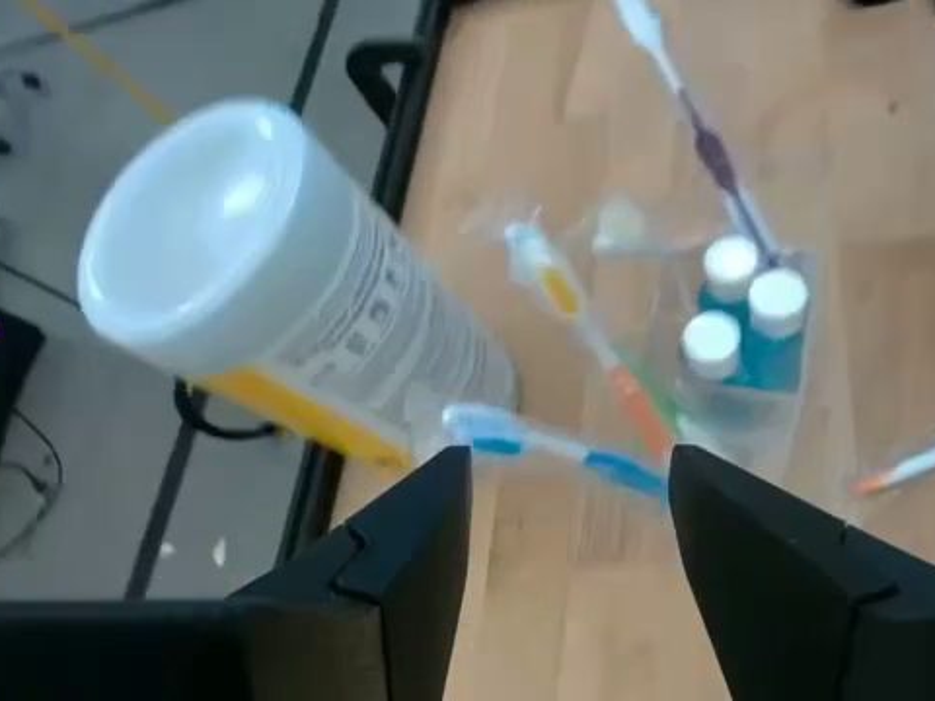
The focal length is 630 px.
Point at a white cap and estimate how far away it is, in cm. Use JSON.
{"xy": [780, 289], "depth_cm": 25.6}
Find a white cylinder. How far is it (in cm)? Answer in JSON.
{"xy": [260, 283], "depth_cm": 20.4}
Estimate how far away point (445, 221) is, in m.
0.470
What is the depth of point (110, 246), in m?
0.231
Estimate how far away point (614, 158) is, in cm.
43.6
